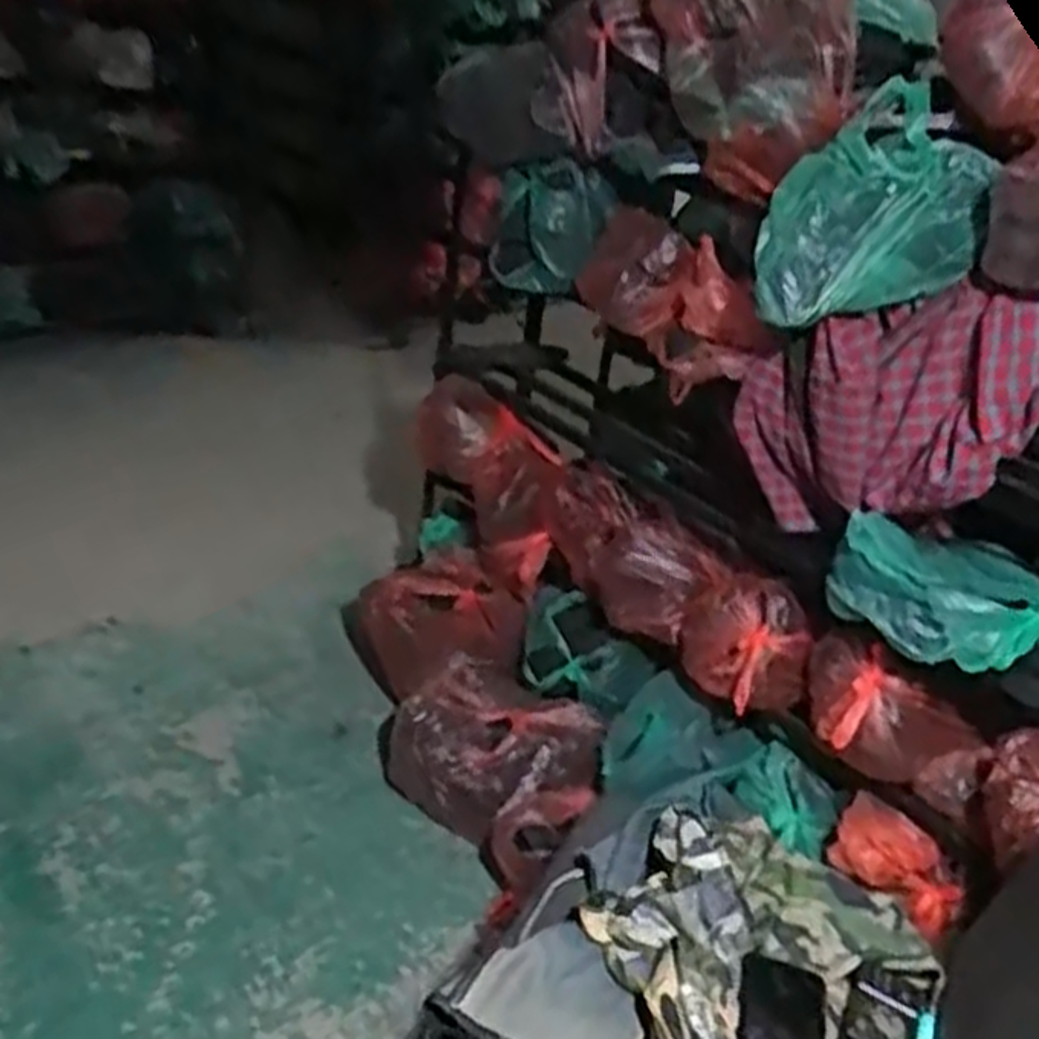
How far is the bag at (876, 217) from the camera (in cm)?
125.5
